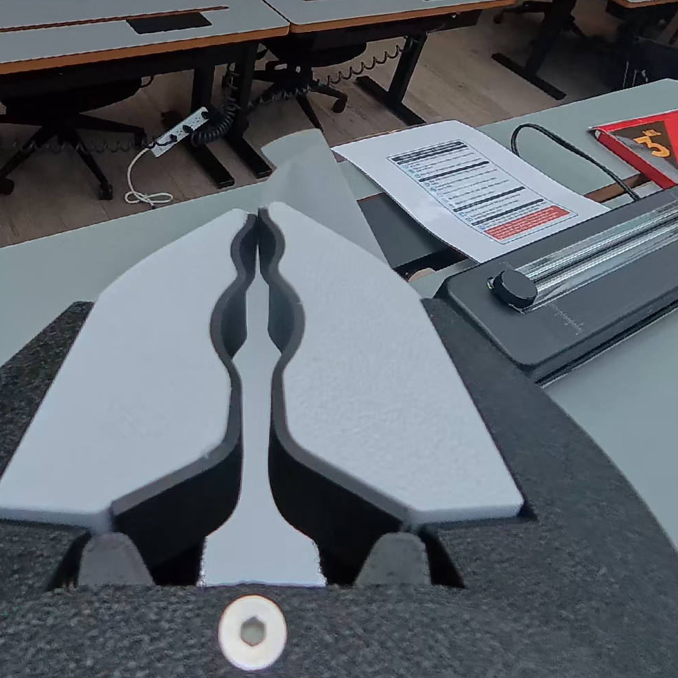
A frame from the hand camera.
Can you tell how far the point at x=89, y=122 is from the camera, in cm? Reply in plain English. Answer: The estimated depth of the point at x=89, y=122 from the camera is 203.7 centimetres.
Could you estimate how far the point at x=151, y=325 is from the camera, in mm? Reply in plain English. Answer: The point at x=151, y=325 appears at a camera distance of 88 millimetres.
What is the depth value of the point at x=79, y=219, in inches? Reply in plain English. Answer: The z-distance from the camera to the point at x=79, y=219 is 77.7 inches.
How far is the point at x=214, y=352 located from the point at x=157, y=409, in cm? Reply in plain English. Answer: Straight-line distance, the point at x=214, y=352 to the point at x=157, y=409: 1.4 centimetres.
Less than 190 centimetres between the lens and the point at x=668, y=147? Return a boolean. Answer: True
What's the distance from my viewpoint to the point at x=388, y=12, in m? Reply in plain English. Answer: Relative to the camera, the point at x=388, y=12 sits at a depth of 1.962 metres.
